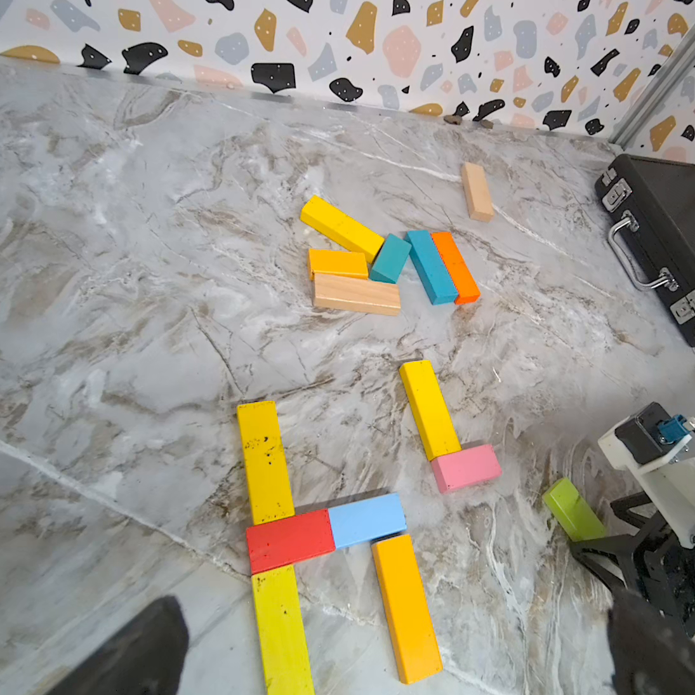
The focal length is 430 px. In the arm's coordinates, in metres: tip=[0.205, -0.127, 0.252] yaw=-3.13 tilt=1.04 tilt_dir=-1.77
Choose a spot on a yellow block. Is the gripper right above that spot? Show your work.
Yellow block: at (412, 636)
Going straight down, the gripper lands at: (278, 632)
Error right in the picture ≈ 0.095 m
Error up in the picture ≈ -0.002 m
Picture right, in the arm's axes = (cos(yaw), sin(yaw)) = (cos(-3.13), sin(-3.13)) = (-1.000, -0.012)
Picture up, in the arm's axes = (-sin(yaw), cos(yaw)) = (0.012, -1.000)
Move = error right · picture right + error up · picture up = 0.095 · (-1.000, -0.012) + (-0.002) · (0.012, -1.000) = (-0.095, 0.001) m
New position = tip + move = (0.205, -0.127) + (-0.095, 0.001) = (0.110, -0.126) m
Length of the move = √((-0.095)² + 0.001²) = 0.095 m
Lined up (within 0.02 m)? 0.095 ≥ 0.02, so no
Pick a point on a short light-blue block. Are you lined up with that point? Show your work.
Short light-blue block: at (366, 520)
Going straight down, the gripper lands at: (278, 632)
Error right in the picture ≈ 0.058 m
Error up in the picture ≈ 0.071 m
Picture right, in the arm's axes = (cos(yaw), sin(yaw)) = (cos(-3.13), sin(-3.13)) = (-1.000, -0.012)
Picture up, in the arm's axes = (-sin(yaw), cos(yaw)) = (0.012, -1.000)
Move = error right · picture right + error up · picture up = 0.058 · (-1.000, -0.012) + 0.071 · (0.012, -1.000) = (-0.057, -0.072) m
New position = tip + move = (0.205, -0.127) + (-0.057, -0.072) = (0.148, -0.199) m
Length of the move = √((-0.057)² + (-0.072)²) = 0.092 m
Lined up (within 0.02 m)? 0.092 ≥ 0.02, so no
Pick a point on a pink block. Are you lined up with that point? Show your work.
Pink block: at (468, 467)
Going straight down, the gripper lands at: (278, 632)
Error right in the picture ≈ 0.150 m
Error up in the picture ≈ 0.121 m
Picture right, in the arm's axes = (cos(yaw), sin(yaw)) = (cos(-3.13), sin(-3.13)) = (-1.000, -0.012)
Picture up, in the arm's axes = (-sin(yaw), cos(yaw)) = (0.012, -1.000)
Move = error right · picture right + error up · picture up = 0.150 · (-1.000, -0.012) + 0.121 · (0.012, -1.000) = (-0.149, -0.123) m
New position = tip + move = (0.205, -0.127) + (-0.149, -0.123) = (0.056, -0.250) m
Length of the move = √((-0.149)² + (-0.123)²) = 0.193 m
Lined up (within 0.02 m)? 0.193 ≥ 0.02, so no
